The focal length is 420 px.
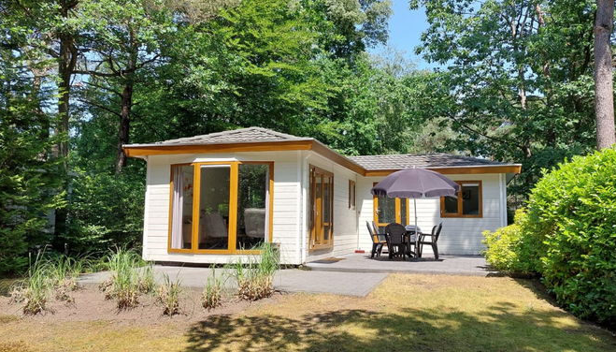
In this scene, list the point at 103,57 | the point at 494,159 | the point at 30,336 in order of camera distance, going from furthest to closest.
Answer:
the point at 494,159, the point at 103,57, the point at 30,336

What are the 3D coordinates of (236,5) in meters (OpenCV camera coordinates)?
(-2.20, -5.24, 13.08)

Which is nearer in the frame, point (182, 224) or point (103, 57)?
point (182, 224)

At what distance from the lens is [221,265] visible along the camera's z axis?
8.41 meters

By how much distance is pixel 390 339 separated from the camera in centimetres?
381

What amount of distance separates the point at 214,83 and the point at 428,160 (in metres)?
6.96

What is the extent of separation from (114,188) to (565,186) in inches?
375

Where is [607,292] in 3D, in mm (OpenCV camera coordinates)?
(3026, 1177, 4175)

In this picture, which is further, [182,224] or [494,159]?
[494,159]

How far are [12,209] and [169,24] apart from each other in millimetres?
5905

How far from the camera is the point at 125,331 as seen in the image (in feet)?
13.7

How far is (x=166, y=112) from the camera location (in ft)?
49.5

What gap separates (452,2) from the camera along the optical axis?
18.5 m

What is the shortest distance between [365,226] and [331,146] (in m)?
7.24

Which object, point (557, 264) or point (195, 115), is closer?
point (557, 264)

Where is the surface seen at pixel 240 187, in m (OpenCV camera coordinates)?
(-1.35, 0.23, 8.53)

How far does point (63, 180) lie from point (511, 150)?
15.9m

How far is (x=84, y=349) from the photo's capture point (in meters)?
3.70

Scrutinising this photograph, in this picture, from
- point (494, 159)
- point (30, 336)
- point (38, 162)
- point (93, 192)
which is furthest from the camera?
point (494, 159)

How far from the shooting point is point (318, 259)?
9.23m

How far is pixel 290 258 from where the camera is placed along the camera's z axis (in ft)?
26.9

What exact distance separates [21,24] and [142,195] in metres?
4.65

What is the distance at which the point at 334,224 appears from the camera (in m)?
10.4
